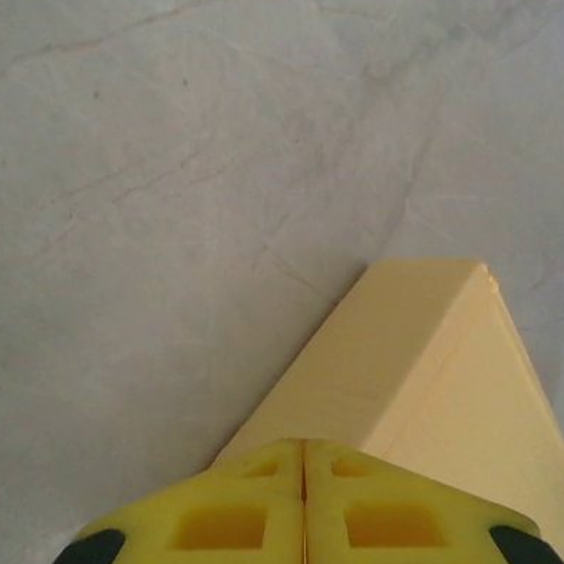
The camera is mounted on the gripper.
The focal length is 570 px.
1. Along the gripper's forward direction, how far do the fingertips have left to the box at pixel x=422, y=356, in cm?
3.7 centimetres
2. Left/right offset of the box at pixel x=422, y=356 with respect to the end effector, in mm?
27 millimetres right
